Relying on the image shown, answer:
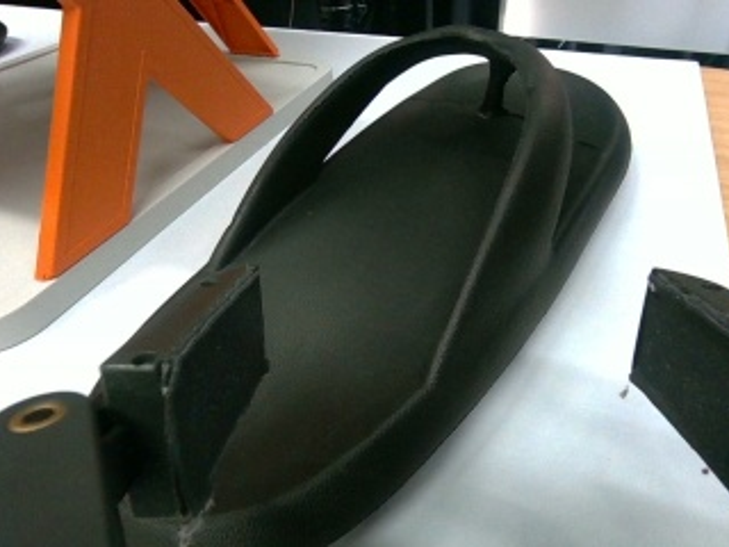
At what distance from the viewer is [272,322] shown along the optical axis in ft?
0.52

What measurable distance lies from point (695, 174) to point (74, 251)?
27.0cm

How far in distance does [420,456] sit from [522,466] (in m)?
0.03

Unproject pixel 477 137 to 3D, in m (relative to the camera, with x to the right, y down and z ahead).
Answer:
(0.053, -0.063, 0.226)

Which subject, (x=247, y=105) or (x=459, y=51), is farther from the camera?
(x=247, y=105)

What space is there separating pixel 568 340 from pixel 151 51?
0.621 feet

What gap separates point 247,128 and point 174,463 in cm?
21.9

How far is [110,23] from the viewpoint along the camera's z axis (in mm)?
180

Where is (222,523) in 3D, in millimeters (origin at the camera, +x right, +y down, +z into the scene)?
(-26, 46, 92)

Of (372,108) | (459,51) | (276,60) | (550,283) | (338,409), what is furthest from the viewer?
(276,60)

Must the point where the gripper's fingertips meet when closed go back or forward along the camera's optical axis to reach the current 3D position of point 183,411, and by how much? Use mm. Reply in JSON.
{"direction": "back", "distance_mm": 42}

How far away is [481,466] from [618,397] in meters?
0.05

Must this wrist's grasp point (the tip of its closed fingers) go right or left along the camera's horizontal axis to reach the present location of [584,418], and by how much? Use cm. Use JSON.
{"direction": "right", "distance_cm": 4.6}

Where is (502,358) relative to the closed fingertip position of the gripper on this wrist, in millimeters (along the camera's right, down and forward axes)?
(22, 18, 26)

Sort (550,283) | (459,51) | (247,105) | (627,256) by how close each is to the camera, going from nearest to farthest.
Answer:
(550,283) → (627,256) → (459,51) → (247,105)

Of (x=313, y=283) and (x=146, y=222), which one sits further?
(x=146, y=222)

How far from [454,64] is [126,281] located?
0.870 feet

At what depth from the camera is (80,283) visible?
19.2cm

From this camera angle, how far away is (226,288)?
0.290 ft

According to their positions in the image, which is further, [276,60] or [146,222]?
[276,60]

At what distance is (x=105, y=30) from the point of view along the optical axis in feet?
0.59

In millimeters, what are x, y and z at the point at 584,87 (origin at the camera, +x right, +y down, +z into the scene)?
(115, -97, 250)

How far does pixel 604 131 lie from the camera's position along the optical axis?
0.21m

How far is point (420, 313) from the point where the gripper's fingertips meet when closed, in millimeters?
39

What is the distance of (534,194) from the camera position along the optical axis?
0.475 feet

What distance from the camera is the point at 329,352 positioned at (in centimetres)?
14.4

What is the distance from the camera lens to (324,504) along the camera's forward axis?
110 mm
